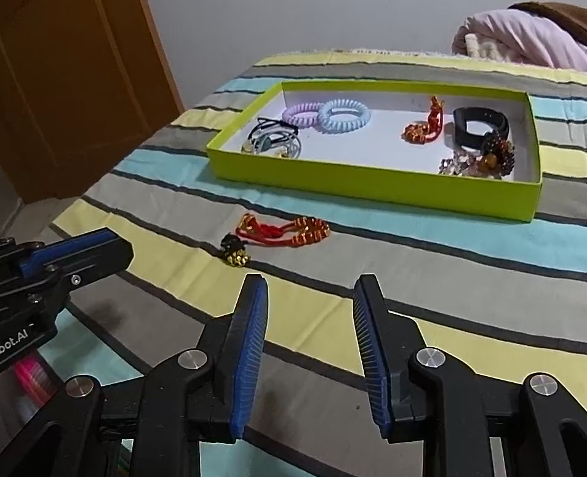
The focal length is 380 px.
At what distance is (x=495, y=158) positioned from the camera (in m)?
0.26

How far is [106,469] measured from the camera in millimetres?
62

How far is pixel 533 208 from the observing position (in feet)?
0.73

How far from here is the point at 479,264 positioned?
221 mm

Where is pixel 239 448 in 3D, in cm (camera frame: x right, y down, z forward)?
(-2.8, 10.9, 17.2)

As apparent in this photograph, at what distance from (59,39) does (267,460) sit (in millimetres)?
1334

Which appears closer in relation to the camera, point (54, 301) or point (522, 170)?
point (54, 301)

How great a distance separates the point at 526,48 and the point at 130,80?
3.612 ft

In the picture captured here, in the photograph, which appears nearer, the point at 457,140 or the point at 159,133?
the point at 457,140

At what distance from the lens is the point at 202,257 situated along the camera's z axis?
281mm

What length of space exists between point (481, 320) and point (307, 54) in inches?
20.35

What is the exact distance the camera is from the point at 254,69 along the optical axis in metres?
0.57

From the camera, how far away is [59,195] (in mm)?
1470

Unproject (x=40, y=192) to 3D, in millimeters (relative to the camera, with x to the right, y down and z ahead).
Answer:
(-1181, -174, 1472)

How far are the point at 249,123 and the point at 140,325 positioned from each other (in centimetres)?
23.7

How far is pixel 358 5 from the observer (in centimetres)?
117.1

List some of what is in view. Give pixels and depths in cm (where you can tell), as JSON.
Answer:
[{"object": "lime-green tray", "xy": [372, 191], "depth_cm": 27.5}, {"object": "red cord bracelet", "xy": [280, 232]}]

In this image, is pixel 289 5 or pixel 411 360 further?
pixel 289 5
